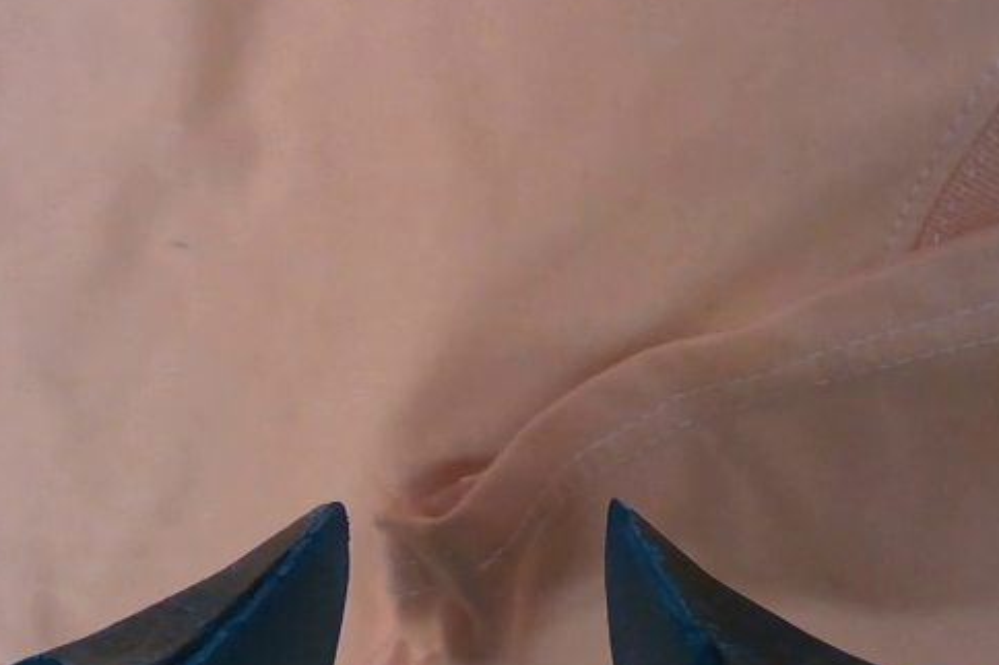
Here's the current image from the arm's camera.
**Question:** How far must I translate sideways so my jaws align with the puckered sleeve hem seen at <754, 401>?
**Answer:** Right 2.1 inches.

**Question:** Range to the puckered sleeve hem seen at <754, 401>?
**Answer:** 6.2 inches.

